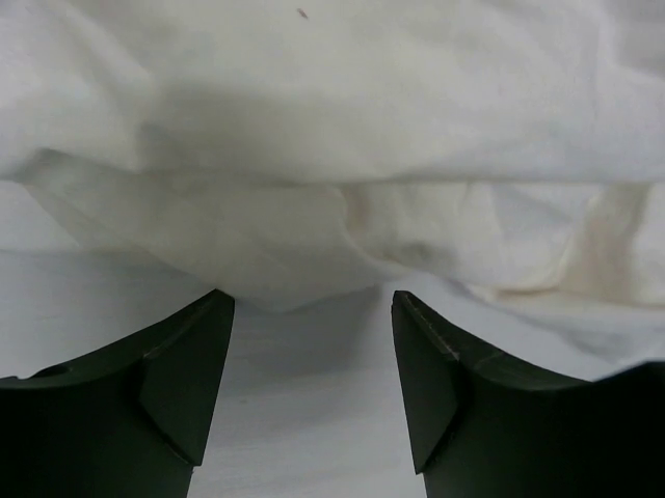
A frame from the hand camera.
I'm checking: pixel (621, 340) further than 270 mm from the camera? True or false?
False
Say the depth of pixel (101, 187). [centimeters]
Around 12.4 cm.
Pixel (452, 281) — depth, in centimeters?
16.7 cm.
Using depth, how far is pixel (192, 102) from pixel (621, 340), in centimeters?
It comes to 22.4 cm.
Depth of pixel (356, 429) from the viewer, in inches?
It's 7.6 in away.
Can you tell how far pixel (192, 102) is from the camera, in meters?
Depth: 0.120 m.
